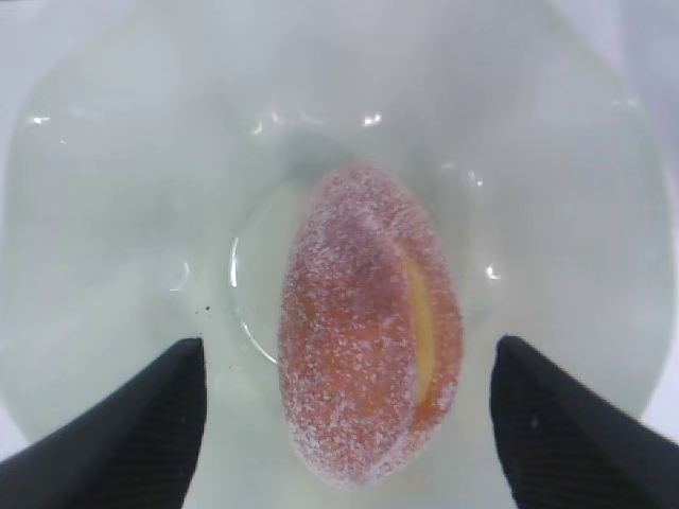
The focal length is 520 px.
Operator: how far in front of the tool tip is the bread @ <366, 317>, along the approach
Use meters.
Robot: 0.042 meters
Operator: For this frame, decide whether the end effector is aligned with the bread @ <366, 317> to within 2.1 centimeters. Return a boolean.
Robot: true
